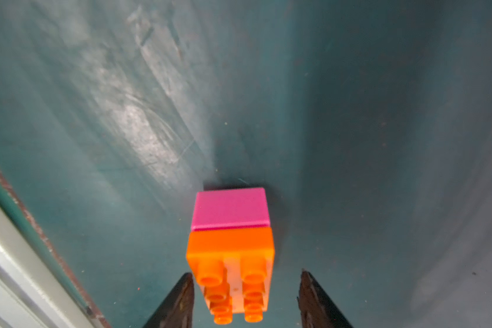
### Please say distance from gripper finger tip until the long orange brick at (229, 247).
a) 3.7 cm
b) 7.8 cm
a)

